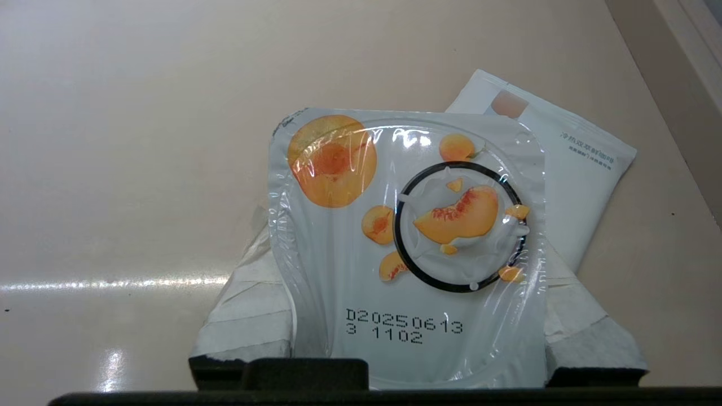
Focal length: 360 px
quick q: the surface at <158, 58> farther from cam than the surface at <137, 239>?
Yes.
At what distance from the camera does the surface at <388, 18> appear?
259 mm.
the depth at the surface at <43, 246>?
177 mm.
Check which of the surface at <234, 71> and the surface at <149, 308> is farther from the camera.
The surface at <234, 71>.
